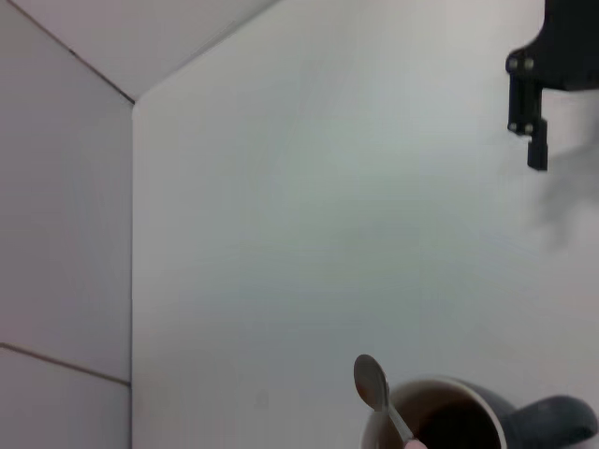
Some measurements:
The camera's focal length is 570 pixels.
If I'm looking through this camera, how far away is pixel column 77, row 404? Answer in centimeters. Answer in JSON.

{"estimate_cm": 47.5}

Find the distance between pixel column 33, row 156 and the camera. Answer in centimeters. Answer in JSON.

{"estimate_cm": 56.1}

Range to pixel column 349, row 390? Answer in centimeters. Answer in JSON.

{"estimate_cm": 42.3}

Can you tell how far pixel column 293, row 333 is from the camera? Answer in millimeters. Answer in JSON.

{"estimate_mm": 471}

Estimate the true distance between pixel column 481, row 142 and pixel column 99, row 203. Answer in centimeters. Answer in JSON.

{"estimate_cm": 39.8}

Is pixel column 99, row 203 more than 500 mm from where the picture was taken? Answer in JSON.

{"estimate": true}

